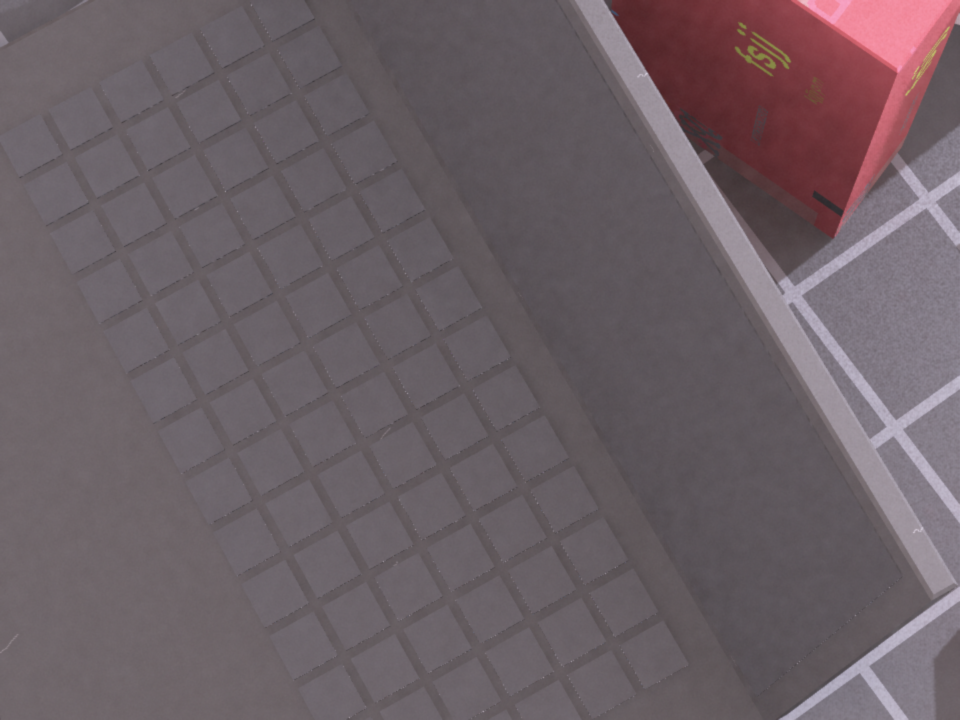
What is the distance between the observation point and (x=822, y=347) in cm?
88.1

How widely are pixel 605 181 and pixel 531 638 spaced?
0.18 meters

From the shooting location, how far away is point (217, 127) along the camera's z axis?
889mm

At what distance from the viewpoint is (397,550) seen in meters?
0.86

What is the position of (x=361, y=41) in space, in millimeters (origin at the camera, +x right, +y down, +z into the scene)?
(-39, -106, 895)

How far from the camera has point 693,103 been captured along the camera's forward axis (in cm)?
86.1

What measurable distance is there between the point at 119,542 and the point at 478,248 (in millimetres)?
150

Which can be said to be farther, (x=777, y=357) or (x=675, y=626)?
(x=675, y=626)

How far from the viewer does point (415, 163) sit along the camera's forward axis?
0.89m

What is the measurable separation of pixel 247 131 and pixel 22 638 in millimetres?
181

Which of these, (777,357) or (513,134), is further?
(513,134)

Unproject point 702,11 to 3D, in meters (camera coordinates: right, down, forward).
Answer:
(0.064, -0.101, 0.780)

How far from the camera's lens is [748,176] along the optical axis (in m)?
0.89

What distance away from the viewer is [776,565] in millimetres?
756

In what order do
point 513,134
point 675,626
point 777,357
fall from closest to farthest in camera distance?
point 777,357
point 513,134
point 675,626

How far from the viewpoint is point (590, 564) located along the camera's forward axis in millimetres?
854

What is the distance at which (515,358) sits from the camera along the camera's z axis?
871 mm

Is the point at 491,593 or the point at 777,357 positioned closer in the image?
the point at 777,357

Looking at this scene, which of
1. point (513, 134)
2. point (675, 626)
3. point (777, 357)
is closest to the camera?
point (777, 357)

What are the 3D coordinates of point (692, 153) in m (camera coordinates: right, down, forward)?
(0.054, -0.053, 0.684)

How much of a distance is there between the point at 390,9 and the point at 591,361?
12.9 centimetres

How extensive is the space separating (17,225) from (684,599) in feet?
0.82

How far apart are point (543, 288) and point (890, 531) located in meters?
0.21
